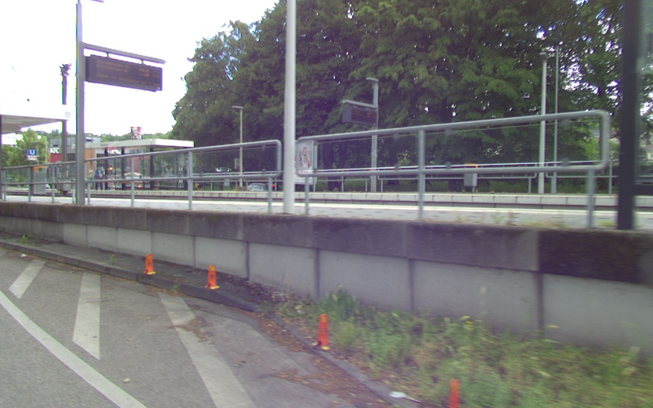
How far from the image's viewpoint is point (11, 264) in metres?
8.79

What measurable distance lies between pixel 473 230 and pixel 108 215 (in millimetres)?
6646

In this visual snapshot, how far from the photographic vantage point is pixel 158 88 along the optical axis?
34.9 ft

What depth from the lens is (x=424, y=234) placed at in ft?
14.4

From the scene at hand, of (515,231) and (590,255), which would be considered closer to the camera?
(590,255)

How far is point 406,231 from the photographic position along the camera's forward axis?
178 inches

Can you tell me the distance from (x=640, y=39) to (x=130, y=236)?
7.44 metres

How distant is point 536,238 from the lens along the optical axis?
3818 millimetres

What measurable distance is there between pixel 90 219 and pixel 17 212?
4.12 m

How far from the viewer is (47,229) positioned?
10373 mm

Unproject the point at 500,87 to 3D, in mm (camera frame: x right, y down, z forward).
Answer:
(8545, -5565, 23008)

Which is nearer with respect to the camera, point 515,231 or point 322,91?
point 515,231

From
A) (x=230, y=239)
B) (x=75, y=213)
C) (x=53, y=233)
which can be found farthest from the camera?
(x=53, y=233)

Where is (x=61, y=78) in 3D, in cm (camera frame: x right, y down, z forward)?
(-1334, -617, 2305)

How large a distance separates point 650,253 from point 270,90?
3281 cm

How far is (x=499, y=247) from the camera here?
3942mm

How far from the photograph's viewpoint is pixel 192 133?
40293 mm

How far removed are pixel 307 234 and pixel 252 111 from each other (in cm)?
2897

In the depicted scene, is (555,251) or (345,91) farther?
(345,91)

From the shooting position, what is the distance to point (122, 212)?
26.1ft

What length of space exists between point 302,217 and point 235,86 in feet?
101

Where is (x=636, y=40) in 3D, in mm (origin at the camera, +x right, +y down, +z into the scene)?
(2264, -1166, 3436)

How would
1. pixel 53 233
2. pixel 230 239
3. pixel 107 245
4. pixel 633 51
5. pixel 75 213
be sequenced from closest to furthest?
pixel 633 51 < pixel 230 239 < pixel 107 245 < pixel 75 213 < pixel 53 233
